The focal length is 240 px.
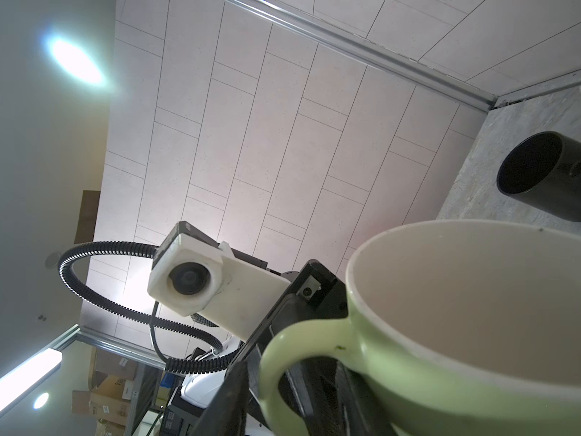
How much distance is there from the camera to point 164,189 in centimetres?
75.5

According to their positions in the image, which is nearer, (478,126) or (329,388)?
(329,388)

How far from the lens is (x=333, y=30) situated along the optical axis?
24.16 inches

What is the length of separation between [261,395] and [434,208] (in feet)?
2.459

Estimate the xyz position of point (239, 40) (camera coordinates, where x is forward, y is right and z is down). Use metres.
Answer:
(0.662, -0.132, -0.429)

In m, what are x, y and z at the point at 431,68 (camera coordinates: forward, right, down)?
(0.604, 0.342, -0.335)

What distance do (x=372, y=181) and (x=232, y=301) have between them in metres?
0.618

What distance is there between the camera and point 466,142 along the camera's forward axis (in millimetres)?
657

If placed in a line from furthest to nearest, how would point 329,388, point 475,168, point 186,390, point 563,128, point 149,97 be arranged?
point 149,97
point 475,168
point 563,128
point 186,390
point 329,388

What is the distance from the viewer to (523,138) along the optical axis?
462 mm

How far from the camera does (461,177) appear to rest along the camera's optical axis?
23.47 inches

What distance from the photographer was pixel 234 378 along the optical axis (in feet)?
0.263

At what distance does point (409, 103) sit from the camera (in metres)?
0.655

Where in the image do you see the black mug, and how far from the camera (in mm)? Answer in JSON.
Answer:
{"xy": [560, 204], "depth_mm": 306}

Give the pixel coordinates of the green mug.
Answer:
[408, 396]

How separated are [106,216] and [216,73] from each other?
53.7cm

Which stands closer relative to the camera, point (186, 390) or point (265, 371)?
point (265, 371)

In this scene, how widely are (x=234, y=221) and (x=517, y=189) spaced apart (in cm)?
64.8

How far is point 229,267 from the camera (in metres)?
0.168
